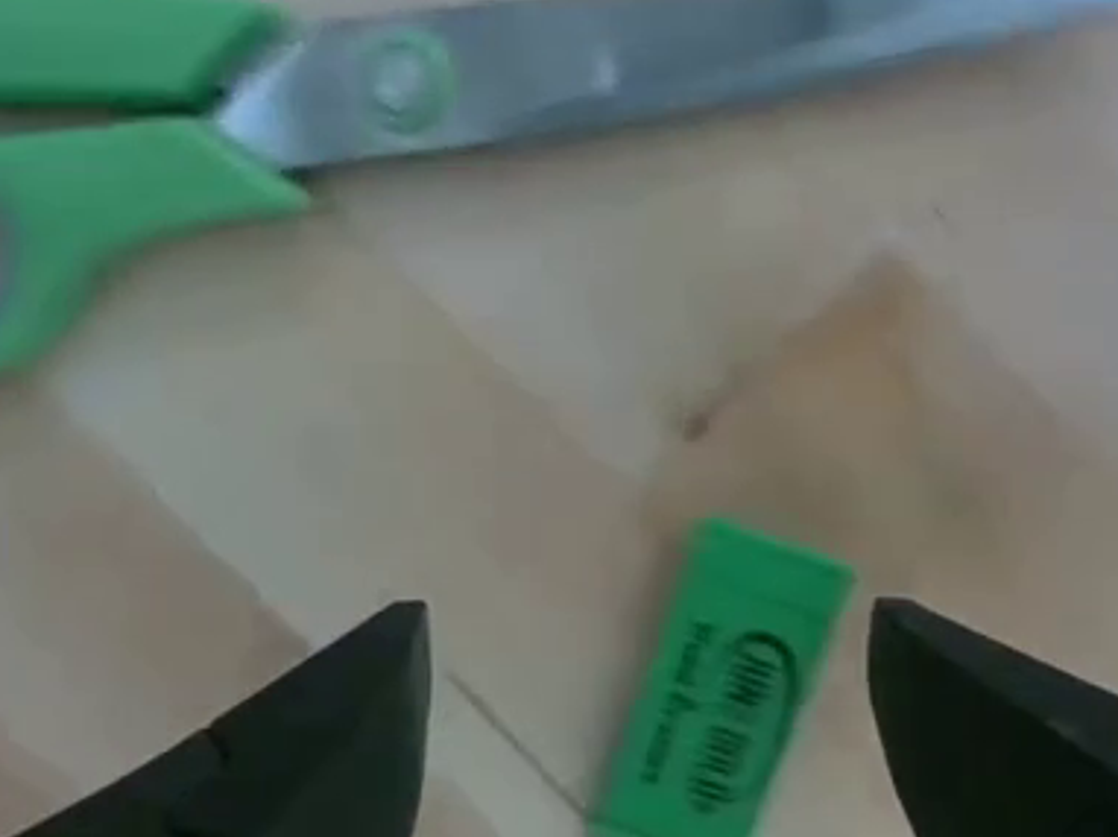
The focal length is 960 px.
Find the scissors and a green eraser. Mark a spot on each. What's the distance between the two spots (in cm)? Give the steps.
Scissors: at (36, 133), depth ≈ 12.5 cm
Green eraser: at (721, 700), depth ≈ 12.2 cm
Gap in the image plane ≈ 11.7 cm
Depth gap = 12.5 - 12.2 = 0.3 cm
Straight-line distance = √(gap in the image plane² + depth gap²) = √(11.7² + 0.3²) = 11.7 cm
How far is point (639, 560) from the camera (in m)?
0.126
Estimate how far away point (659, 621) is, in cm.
12.7
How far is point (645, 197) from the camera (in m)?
0.119
